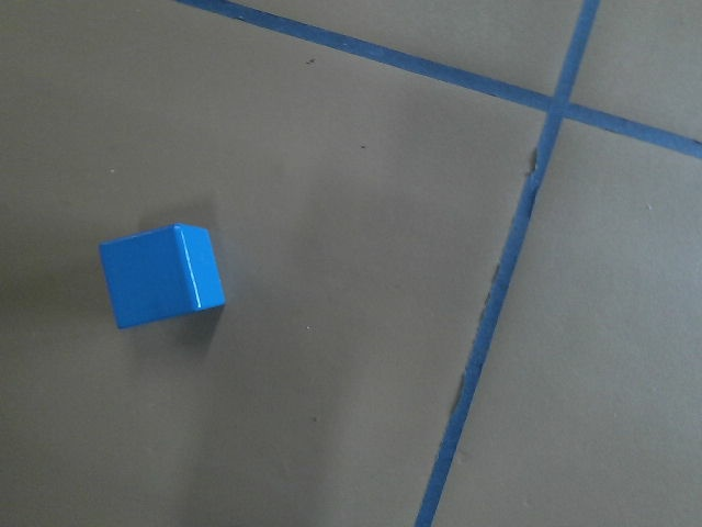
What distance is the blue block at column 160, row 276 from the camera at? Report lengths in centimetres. About 28.2 cm.
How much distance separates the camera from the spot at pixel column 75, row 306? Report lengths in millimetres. About 337 mm.
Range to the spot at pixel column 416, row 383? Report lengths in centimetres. About 32.5 cm.
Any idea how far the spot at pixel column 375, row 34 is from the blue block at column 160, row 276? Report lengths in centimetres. About 20.2 cm.
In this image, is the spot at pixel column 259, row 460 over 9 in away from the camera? Yes.
